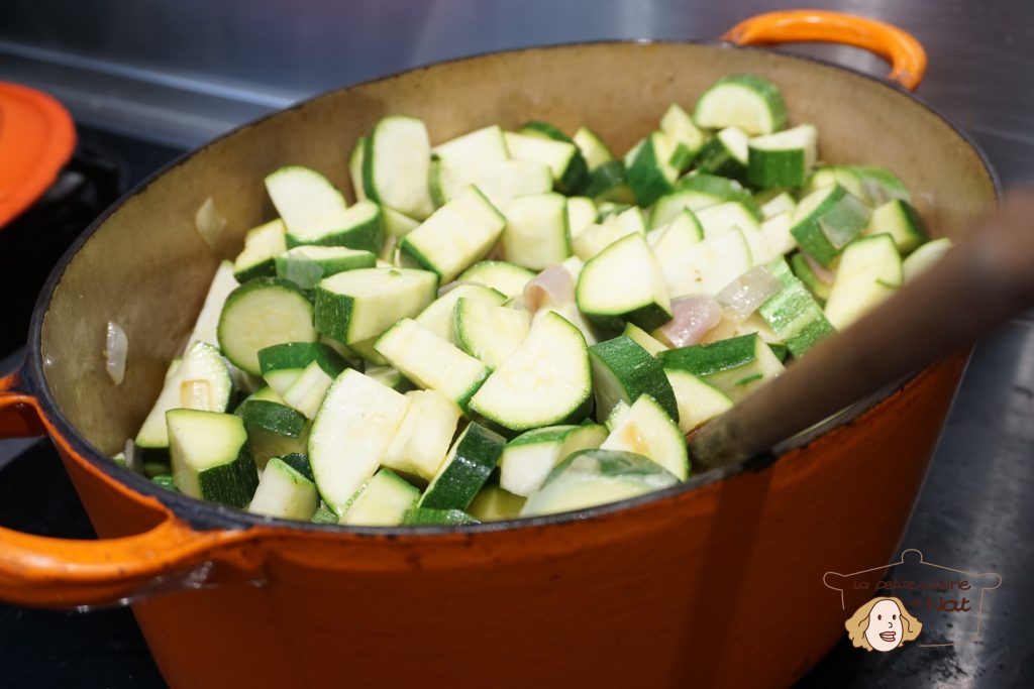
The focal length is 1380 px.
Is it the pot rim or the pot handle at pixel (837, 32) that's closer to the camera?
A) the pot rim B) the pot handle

A

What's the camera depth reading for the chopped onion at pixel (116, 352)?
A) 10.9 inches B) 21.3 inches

B

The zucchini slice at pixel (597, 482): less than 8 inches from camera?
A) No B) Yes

A

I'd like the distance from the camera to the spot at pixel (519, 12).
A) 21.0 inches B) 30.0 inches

B

